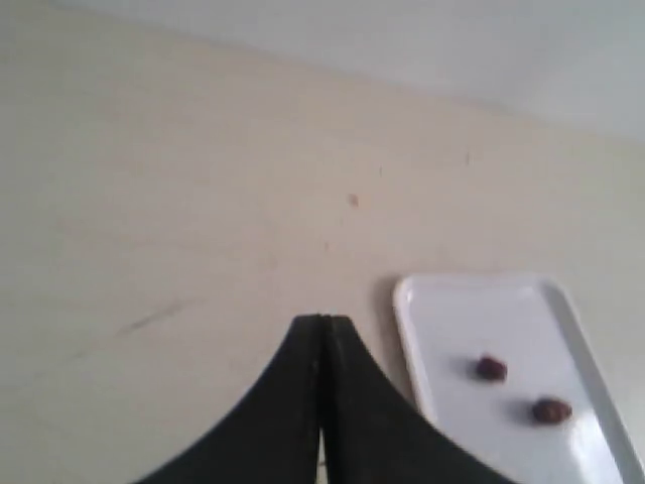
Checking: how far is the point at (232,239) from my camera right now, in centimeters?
Around 44.2cm.
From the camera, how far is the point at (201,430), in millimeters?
Around 344mm.
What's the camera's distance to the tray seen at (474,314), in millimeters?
Around 450mm.
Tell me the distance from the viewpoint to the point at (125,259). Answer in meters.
Around 0.407m.
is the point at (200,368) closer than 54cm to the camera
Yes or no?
Yes.
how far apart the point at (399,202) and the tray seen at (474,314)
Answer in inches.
Around 5.4in.
